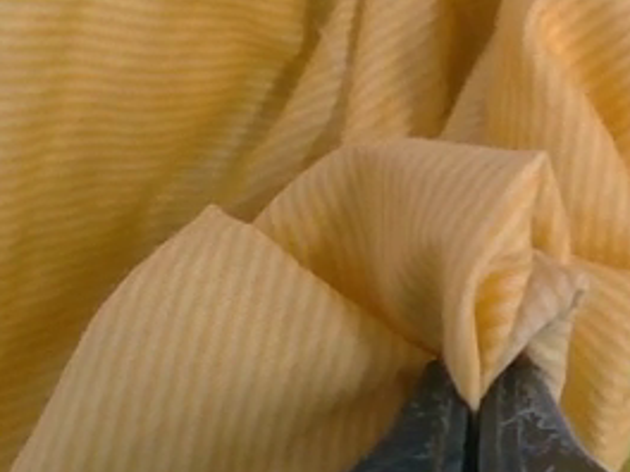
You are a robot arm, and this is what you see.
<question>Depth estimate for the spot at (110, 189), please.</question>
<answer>Close to 0.197 metres.</answer>
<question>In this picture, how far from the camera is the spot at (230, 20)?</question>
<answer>Estimated at 0.204 metres.</answer>
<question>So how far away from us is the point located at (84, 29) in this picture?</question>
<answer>Close to 0.186 metres.</answer>
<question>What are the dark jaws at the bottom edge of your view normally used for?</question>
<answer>Gripping and holding things</answer>
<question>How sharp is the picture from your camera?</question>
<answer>It is a bit soft and low in detail, though the main shapes are still clear.</answer>
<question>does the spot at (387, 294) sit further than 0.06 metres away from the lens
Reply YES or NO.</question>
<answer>YES</answer>
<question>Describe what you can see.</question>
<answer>Dark gripper jaws at the bottom are pinching a bunched fold of yellow-orange striped cloth that fills the rest of the view.</answer>
